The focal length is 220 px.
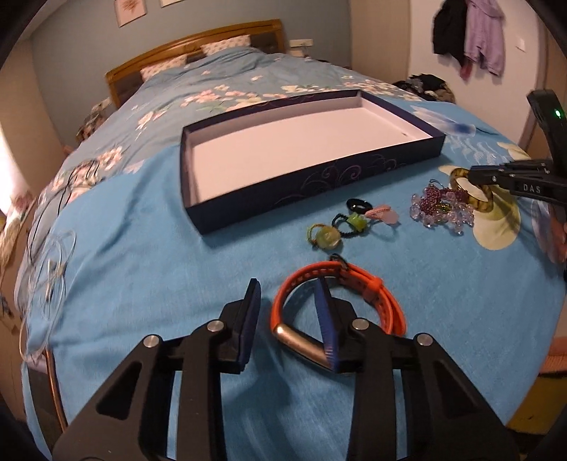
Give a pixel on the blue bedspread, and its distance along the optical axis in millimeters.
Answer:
(142,269), 151 millimeters

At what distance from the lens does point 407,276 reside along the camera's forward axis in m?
0.131

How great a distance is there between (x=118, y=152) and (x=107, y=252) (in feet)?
2.214

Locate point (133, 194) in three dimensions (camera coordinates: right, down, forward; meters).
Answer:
(-0.179, -0.041, 0.209)

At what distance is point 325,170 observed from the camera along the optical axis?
176 mm

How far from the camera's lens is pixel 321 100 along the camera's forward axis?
12.13 inches

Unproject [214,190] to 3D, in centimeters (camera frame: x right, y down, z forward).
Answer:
(-7.0, -3.7, 20.4)

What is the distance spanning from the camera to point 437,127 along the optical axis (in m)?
0.281

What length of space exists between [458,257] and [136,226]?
0.294 m

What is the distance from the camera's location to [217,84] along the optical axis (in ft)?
2.607

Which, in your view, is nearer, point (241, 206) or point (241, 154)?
point (241, 206)

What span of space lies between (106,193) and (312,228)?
0.294 metres

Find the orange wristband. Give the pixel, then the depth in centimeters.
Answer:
[376, 294], 11.7 centimeters

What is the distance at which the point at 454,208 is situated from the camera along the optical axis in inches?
6.46

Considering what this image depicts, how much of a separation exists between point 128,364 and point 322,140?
27.3 centimetres

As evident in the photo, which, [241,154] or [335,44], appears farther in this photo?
[335,44]

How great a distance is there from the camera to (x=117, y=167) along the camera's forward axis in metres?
0.493

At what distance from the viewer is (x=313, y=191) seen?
0.619 ft

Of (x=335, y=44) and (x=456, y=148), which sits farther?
(x=335, y=44)
